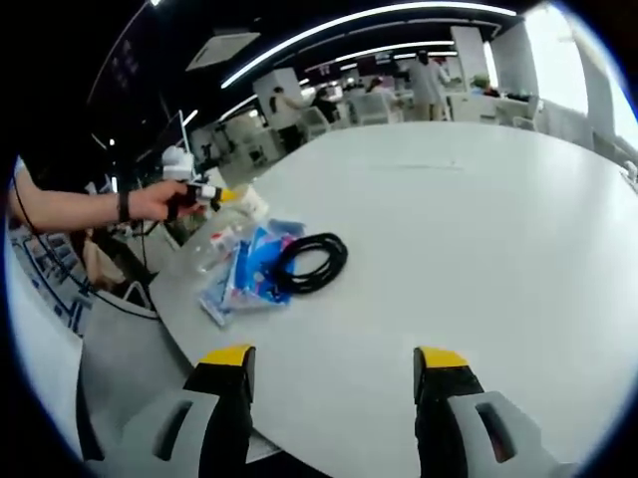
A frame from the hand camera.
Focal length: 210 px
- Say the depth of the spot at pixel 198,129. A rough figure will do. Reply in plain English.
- The camera's distance to the spot at pixel 198,129 comes out to 359 centimeters.
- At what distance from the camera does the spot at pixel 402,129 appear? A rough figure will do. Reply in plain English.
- The spot at pixel 402,129 appears at a camera distance of 75 centimeters.
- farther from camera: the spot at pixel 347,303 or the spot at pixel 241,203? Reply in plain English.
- Of the spot at pixel 347,303 and the spot at pixel 241,203, the camera is farther from the spot at pixel 241,203.
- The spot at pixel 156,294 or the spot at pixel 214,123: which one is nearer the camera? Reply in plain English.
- Between the spot at pixel 214,123 and the spot at pixel 156,294, the nearer to the camera turns out to be the spot at pixel 156,294.
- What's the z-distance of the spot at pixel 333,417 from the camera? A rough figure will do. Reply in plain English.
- From the look of it, the spot at pixel 333,417 is 15 centimeters from the camera.
